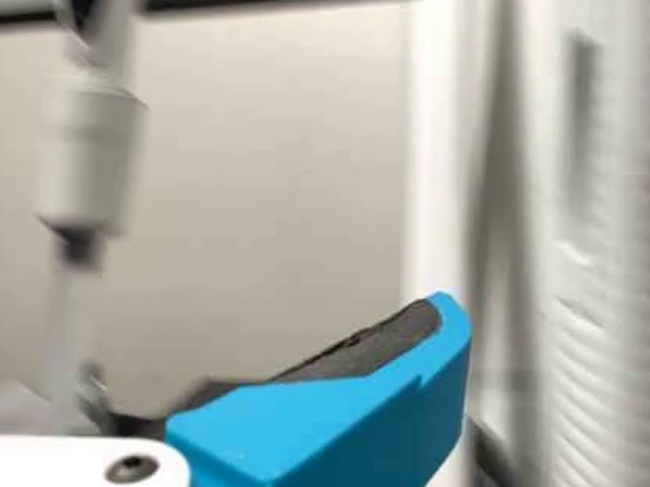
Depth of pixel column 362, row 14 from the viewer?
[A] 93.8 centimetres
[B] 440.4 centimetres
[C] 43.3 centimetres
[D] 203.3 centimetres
[A]
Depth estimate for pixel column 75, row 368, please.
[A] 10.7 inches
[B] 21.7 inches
[A]
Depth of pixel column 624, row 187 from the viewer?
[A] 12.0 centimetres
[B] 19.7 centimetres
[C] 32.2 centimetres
[B]
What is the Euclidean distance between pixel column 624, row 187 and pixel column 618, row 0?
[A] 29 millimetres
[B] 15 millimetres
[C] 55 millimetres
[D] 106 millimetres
[C]
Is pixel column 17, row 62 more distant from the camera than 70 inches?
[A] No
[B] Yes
[A]
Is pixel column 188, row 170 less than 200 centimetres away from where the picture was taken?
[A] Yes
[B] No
[A]
